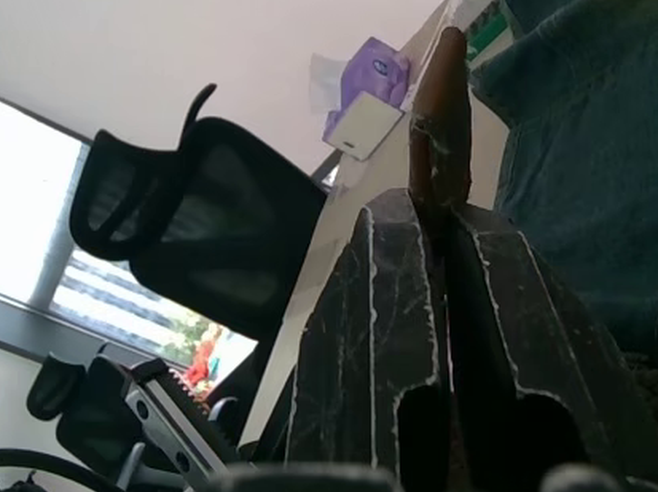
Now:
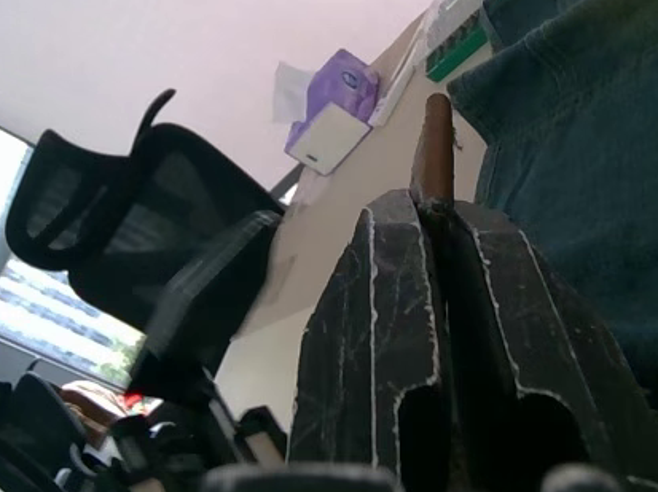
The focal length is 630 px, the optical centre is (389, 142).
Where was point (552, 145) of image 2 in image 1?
[567, 129]
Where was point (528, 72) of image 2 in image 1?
[544, 59]
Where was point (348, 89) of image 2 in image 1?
[379, 77]
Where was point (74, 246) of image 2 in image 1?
[132, 236]
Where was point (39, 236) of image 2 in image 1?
[100, 228]
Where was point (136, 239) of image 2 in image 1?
[190, 226]
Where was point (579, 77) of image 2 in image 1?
[591, 62]
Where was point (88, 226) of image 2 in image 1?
[144, 218]
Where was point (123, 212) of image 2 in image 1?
[175, 203]
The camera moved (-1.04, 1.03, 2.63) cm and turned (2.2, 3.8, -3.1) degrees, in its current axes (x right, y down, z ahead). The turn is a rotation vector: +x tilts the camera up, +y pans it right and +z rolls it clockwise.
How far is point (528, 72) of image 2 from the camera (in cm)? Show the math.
Match in image 1: (544, 59)
Lens distortion: small
With the camera's turn undone = (544, 59) rotated by (-2.2, -3.8, 3.1) degrees = (503, 92)
Shift in x = 503 - 528 = -25 px
Pixels from centre = 503 - 389 = 114 px
Depth = (focal length * move right - pixels from centre * move ahead) / shift = (630 * (-1.04) - 114 * 2.63) / (-25) = (-655.2 - 299.82) / (-25) = -955.02 / (-25) = 38.2 cm
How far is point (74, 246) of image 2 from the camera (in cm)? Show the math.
Match in image 1: (132, 236)
Lens distortion: small
With the camera's turn undone = (132, 236) rotated by (-2.2, -3.8, 3.1) degrees = (74, 248)
Shift in y = 248 - 246 = 2 px, too small to triangulate
Depth: about 107.0 cm
